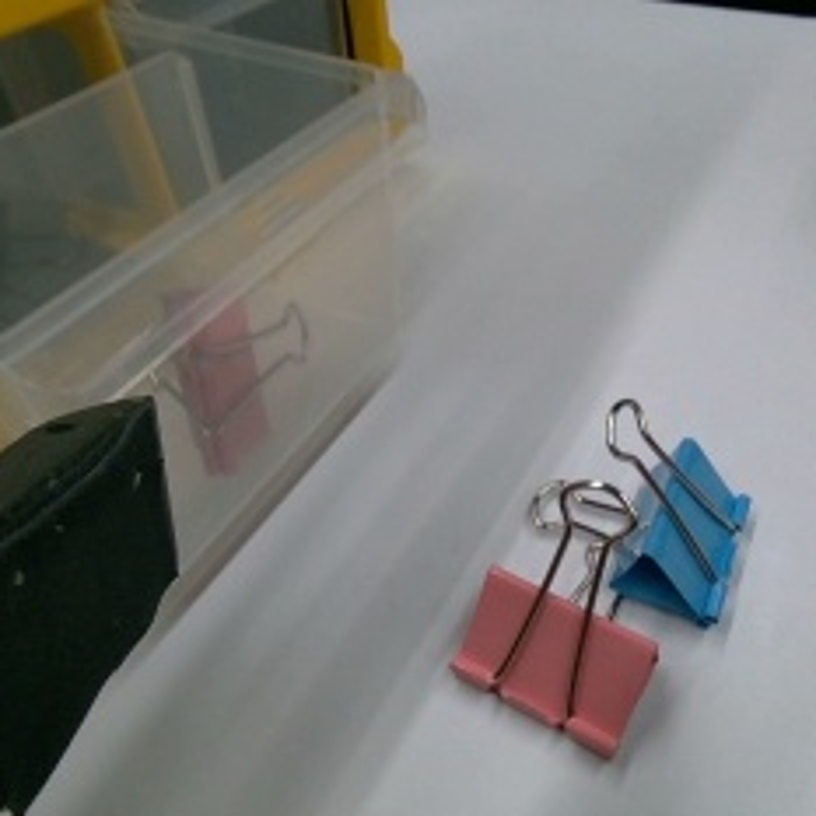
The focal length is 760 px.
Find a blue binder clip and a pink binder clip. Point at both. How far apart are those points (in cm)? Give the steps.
Blue binder clip: pixel (677, 555), depth: about 18.6 cm
Pink binder clip: pixel (548, 656), depth: about 16.9 cm
Gap across the image: about 3.8 cm
Depth gap = 18.6 - 16.9 = 1.7 cm
Distance = sqrt(gap across the image^2 + depth gap^2) = sqrt(3.8^2 + 1.7^2) = 4.2 cm
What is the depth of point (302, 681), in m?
0.18
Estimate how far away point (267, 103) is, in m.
0.20
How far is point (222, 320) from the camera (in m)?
0.16
